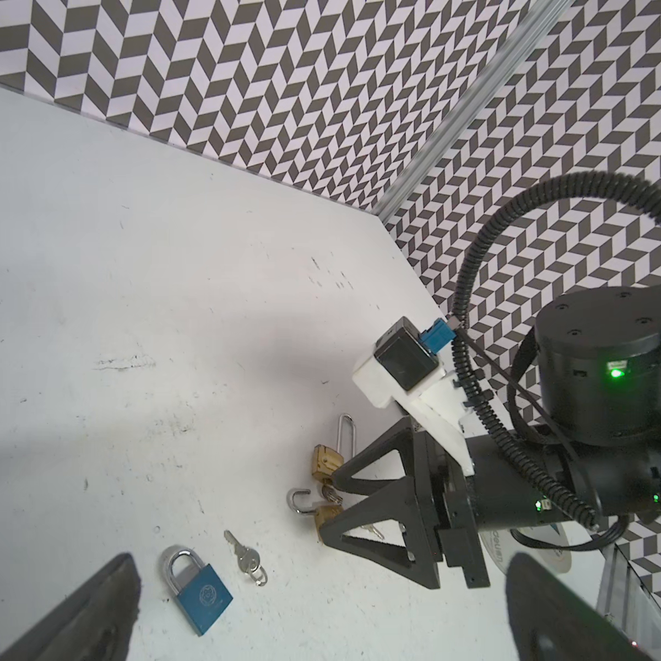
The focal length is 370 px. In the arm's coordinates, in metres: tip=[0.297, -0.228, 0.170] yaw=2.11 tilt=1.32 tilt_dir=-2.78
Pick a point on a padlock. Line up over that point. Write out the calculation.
Padlock: at (206, 597)
Where the gripper would land: below the picture
Error right in the picture ≈ 0.026 m
Error up in the picture ≈ 0.032 m
Picture right, in the arm's axes = (cos(yaw), sin(yaw)) = (cos(2.11), sin(2.11)) = (-0.513, 0.858)
Picture up, in the arm's axes = (-sin(yaw), cos(yaw)) = (-0.858, -0.513)
Move = error right × picture right + error up × picture up = 0.026 × (-0.513, 0.858) + 0.032 × (-0.858, -0.513) = (-0.041, 0.006) m
New position = tip + move = (0.297, -0.228) + (-0.041, 0.006) = (0.256, -0.222) m
Length of the move = √((-0.041)² + 0.006²) = 0.041 m
Already lined up (within 0.02 m)? 0.041 ≥ 0.02, so no
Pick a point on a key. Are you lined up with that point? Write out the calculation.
Key: at (247, 554)
Where the gripper would land: below the picture
Error right in the picture ≈ 0.051 m
Error up in the picture ≈ 0.060 m
Picture right, in the arm's axes = (cos(yaw), sin(yaw)) = (cos(2.11), sin(2.11)) = (-0.513, 0.858)
Picture up, in the arm's axes = (-sin(yaw), cos(yaw)) = (-0.858, -0.513)
Move = error right × picture right + error up × picture up = 0.051 × (-0.513, 0.858) + 0.060 × (-0.858, -0.513) = (-0.078, 0.013) m
New position = tip + move = (0.297, -0.228) + (-0.078, 0.013) = (0.219, -0.215) m
Length of the move = √((-0.078)² + 0.013²) = 0.079 m
Lined up (within 0.02 m)? 0.079 ≥ 0.02, so no
